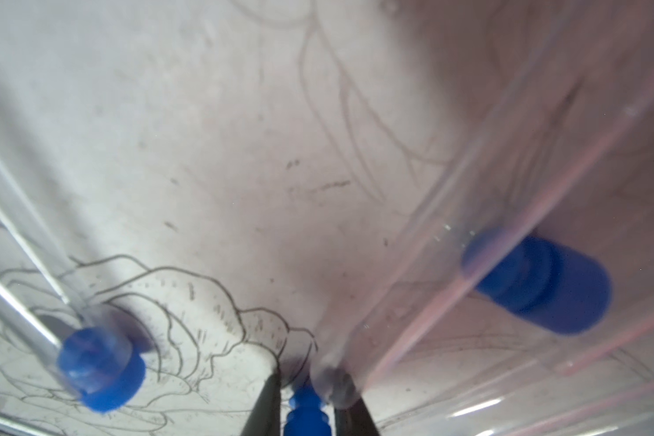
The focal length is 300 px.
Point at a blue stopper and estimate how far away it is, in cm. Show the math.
Position in the image: (107, 379)
Opposite edges: (78, 330), (126, 402)
Span in pixels = sqrt((126 - 78)^2 + (402 - 330)^2) = 87 px
True span: about 2.2 cm
Distance = focal length * true span / span in pixels = 300 * 2.2 / 87 = 7.6 cm
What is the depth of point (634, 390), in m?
0.097
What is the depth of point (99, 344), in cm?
7.4
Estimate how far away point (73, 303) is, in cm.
7.4
